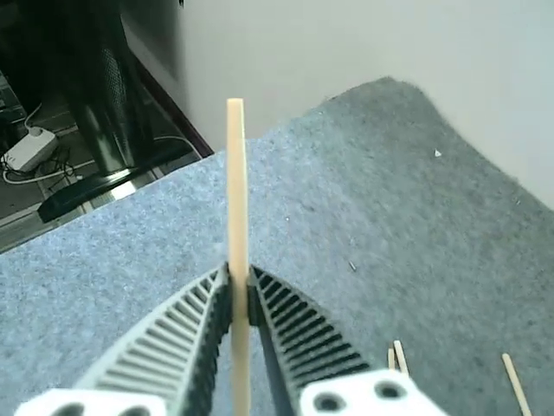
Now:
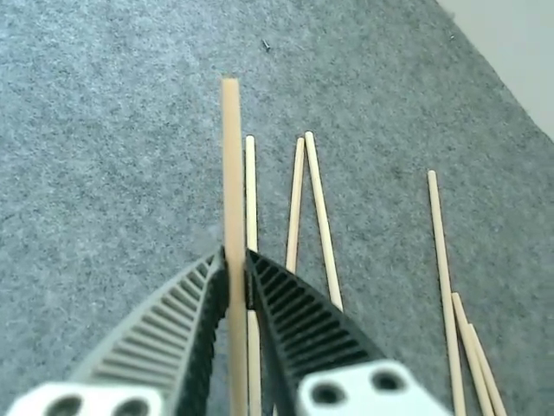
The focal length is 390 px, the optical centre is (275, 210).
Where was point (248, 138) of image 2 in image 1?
hidden
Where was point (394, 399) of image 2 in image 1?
on the gripper
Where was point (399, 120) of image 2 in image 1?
[473, 297]
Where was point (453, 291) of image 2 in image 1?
out of view
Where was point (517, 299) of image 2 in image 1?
out of view
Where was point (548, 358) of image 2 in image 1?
out of view
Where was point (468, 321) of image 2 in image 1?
out of view
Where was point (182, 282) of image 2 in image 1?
on the gripper
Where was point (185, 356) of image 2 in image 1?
on the gripper
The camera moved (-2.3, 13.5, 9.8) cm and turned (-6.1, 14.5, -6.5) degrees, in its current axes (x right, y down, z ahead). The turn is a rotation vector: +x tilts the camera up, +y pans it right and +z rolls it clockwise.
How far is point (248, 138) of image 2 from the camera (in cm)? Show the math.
In image 1: hidden, so can't triangulate
Depth ≈ 26.1 cm
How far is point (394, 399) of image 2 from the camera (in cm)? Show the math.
In image 1: it moves with the camera, so can't triangulate
Depth ≈ 7.2 cm
